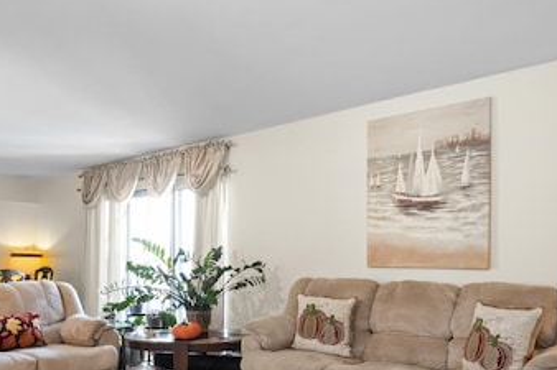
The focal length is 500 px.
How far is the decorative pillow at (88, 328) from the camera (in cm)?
411.9
